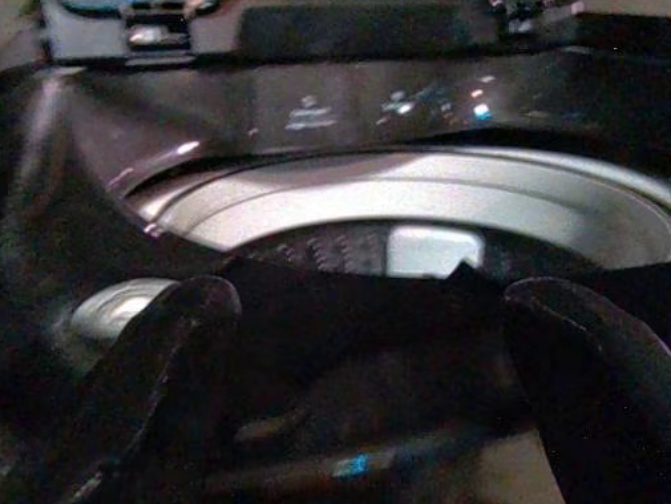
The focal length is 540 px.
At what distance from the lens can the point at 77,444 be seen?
0.198 ft

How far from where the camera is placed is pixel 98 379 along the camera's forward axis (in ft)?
0.227

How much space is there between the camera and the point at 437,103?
556 mm

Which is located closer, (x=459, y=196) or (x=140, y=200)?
(x=140, y=200)

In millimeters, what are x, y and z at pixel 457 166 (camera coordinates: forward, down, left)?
(588, -92, -132)

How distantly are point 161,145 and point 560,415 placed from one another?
1.327 feet

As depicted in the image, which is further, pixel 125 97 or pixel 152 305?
pixel 125 97

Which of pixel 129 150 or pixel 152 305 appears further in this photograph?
pixel 129 150

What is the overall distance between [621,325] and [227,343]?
0.062 metres

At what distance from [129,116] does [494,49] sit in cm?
36.9

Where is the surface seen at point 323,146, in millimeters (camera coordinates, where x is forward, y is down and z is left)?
(526, -102, 12)

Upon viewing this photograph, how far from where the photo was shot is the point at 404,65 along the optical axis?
52.6cm

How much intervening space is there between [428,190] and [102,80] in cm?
33.6

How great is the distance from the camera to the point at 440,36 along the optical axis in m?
0.526

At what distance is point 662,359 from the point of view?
0.070m

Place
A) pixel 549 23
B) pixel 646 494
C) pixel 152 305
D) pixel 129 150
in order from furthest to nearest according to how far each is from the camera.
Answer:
1. pixel 549 23
2. pixel 129 150
3. pixel 152 305
4. pixel 646 494

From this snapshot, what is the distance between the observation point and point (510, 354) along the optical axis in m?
0.099

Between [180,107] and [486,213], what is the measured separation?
33.3 centimetres

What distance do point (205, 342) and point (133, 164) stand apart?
35.7 centimetres

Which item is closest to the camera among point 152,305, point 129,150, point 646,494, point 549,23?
point 646,494

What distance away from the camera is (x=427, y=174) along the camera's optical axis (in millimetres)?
584

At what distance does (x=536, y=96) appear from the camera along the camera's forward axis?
57.0 centimetres

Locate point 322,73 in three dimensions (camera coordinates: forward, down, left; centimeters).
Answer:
(49.2, -16.3, 1.2)
